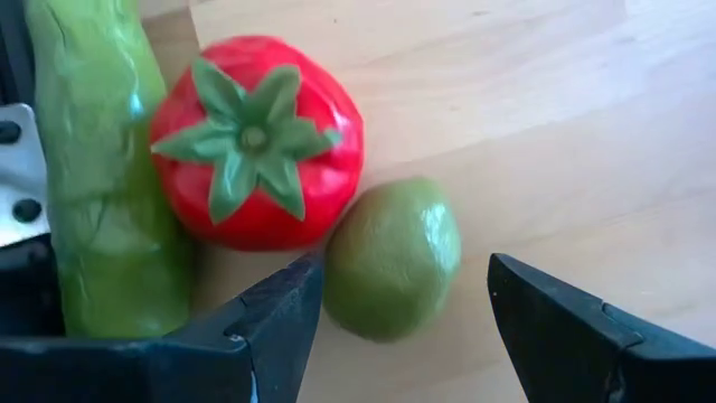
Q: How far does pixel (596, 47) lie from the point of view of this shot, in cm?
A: 16.1 centimetres
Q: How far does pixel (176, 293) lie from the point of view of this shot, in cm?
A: 14.1 centimetres
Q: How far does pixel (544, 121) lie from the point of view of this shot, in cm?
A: 16.3 centimetres
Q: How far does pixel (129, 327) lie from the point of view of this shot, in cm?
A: 13.1 centimetres
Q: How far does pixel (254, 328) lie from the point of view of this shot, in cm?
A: 7.0 centimetres
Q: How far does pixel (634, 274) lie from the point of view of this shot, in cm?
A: 16.2 centimetres
